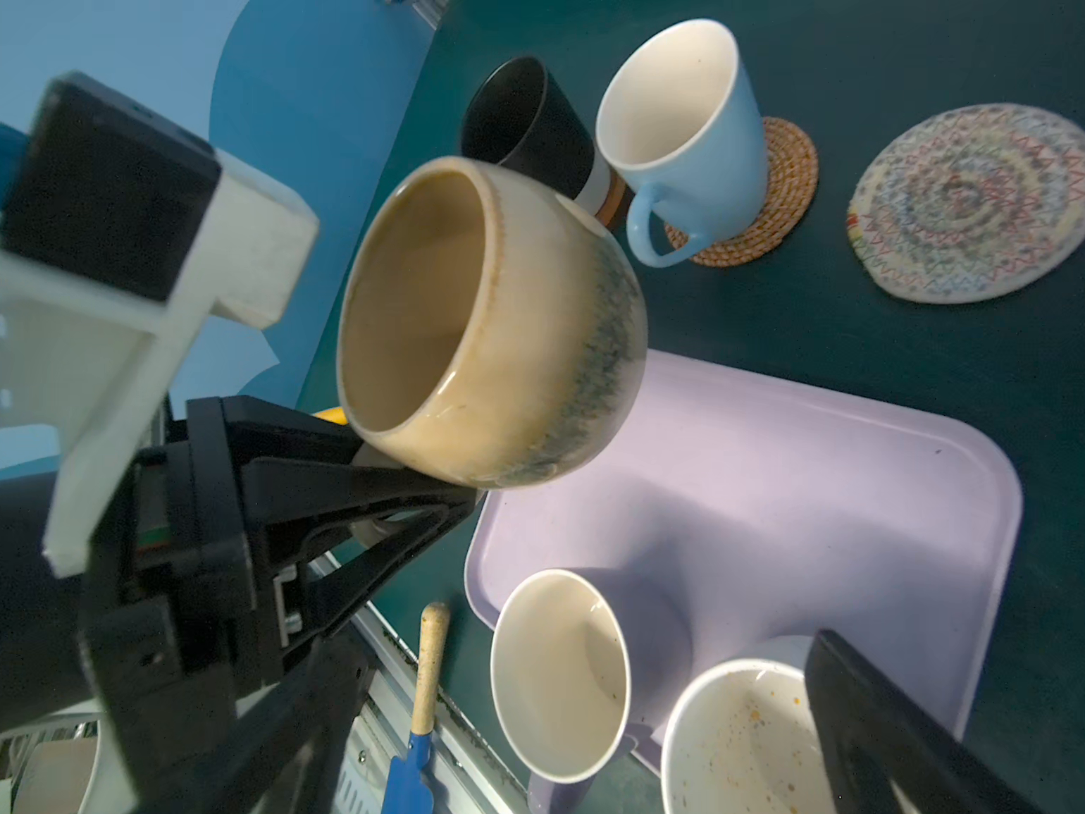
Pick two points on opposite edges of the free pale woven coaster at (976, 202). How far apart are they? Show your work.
True size: about 10.7 cm
Edges: (930, 116), (1023, 287)
Size in the image = sqrt((1023 - 930)^2 + (287 - 116)^2) = 195 px
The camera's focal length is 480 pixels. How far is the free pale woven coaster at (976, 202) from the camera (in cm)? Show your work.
Depth = focal length * true size / size in the image = 480 * 10.7 / 195 = 26.3 cm
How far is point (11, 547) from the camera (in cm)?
10.4
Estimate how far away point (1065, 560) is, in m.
0.204
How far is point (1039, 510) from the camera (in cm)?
21.2
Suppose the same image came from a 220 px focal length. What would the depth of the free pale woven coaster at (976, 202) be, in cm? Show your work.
Depth = focal length * true size / size in the image = 220 * 10.7 / 195 = 12.1 cm
